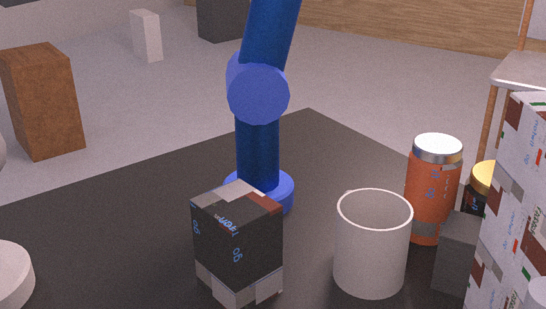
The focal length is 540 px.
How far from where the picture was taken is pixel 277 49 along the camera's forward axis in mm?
665

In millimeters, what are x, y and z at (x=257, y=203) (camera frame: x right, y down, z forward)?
(-17, 52, 584)

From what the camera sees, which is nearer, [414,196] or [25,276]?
[25,276]

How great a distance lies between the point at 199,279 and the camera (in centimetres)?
64.0

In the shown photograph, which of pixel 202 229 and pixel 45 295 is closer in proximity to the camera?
pixel 202 229

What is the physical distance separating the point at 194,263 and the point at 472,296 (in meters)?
0.335

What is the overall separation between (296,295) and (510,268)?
26.7cm

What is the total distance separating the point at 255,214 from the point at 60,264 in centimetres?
28.6

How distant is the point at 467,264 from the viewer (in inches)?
23.79

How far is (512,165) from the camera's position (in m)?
0.426

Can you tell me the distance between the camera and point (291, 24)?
25.99 inches

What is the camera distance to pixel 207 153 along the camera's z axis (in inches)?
36.89

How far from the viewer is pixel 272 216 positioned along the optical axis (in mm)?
575

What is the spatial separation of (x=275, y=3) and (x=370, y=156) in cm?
37.8

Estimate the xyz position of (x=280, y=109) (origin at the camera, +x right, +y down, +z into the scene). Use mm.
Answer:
(9, -57, 688)

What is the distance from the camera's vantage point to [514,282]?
43.1 centimetres

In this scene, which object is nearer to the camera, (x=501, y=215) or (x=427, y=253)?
(x=501, y=215)
